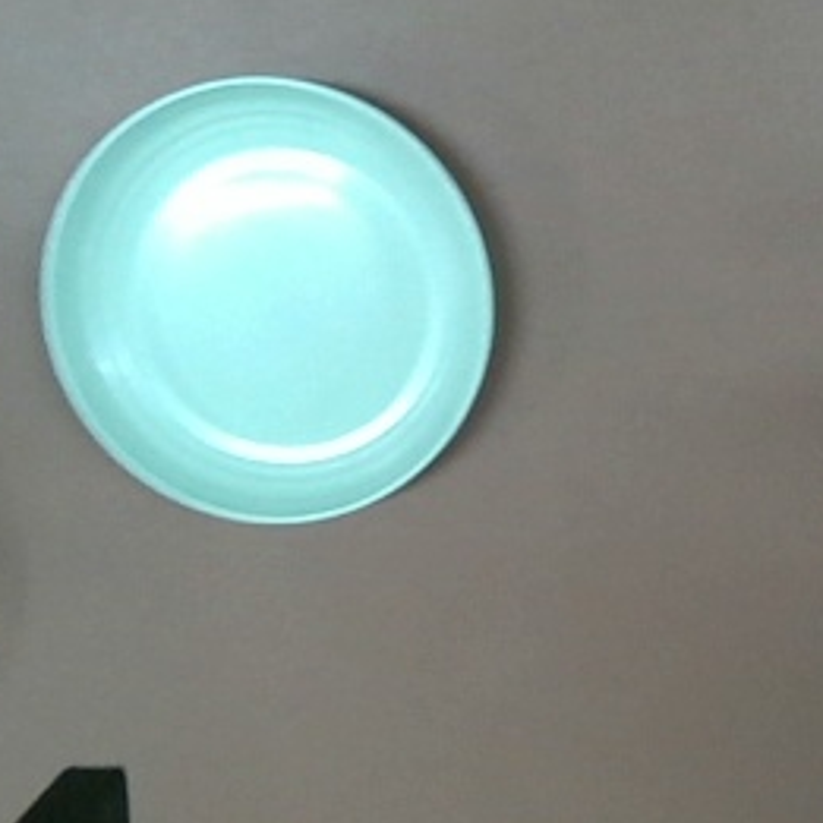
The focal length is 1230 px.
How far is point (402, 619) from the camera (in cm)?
59.4
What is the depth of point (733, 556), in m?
0.583
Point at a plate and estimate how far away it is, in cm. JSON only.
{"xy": [266, 285], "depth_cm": 55.7}
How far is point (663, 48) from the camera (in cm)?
53.5
